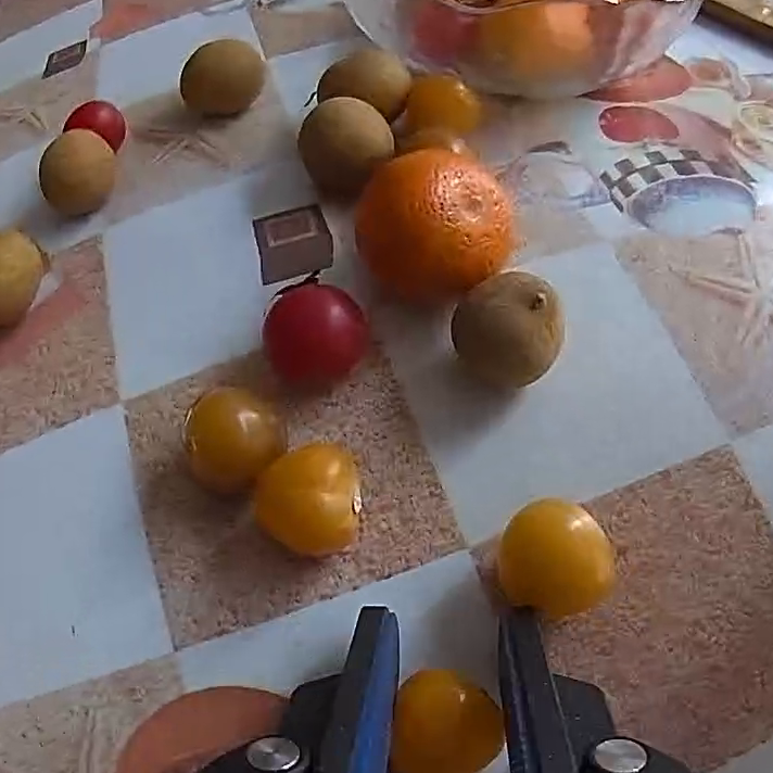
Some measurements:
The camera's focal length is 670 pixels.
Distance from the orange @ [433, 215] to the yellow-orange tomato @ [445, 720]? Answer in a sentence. The distance separating the yellow-orange tomato @ [445, 720] and the orange @ [433, 215] is roughly 101 millimeters.
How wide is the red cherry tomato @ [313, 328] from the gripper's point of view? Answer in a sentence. The true width of the red cherry tomato @ [313, 328] is 23 millimeters.
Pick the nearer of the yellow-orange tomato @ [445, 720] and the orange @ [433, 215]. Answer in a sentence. The nearer to the camera, of the yellow-orange tomato @ [445, 720] and the orange @ [433, 215], is the yellow-orange tomato.
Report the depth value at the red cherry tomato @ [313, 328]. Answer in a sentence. The distance from the camera to the red cherry tomato @ [313, 328] comes out to 138 millimeters.
